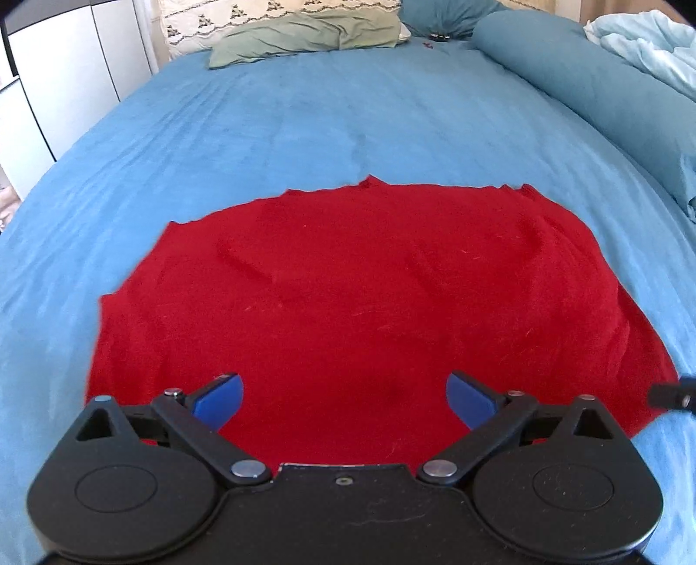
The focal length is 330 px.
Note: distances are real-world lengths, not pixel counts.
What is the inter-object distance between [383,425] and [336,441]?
0.026m

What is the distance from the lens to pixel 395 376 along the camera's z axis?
0.568ft

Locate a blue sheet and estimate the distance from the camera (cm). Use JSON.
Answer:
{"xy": [304, 121], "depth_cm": 39.1}

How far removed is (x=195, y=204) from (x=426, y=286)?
238 mm

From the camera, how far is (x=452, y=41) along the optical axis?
798mm

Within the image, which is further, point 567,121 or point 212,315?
point 567,121

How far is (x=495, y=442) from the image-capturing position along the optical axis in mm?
68

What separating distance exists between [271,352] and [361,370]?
0.176ft

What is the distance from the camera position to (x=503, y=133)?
0.356 meters

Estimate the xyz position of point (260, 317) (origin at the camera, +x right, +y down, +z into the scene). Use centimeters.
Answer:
(-5.4, 0.9, 19.9)

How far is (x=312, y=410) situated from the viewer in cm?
16.3

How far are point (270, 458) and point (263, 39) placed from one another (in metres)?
1.101

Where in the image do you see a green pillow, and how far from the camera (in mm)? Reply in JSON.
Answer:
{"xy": [304, 32], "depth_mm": 734}

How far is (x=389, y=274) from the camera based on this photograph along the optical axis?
214mm

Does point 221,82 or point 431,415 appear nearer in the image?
point 431,415

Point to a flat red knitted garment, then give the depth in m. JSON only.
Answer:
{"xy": [348, 304], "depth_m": 0.200}

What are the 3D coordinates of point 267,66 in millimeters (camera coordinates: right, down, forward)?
(-205, -621, 660)

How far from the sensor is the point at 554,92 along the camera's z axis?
47.4 centimetres

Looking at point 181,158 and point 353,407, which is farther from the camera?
point 181,158

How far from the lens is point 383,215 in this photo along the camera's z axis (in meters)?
0.251
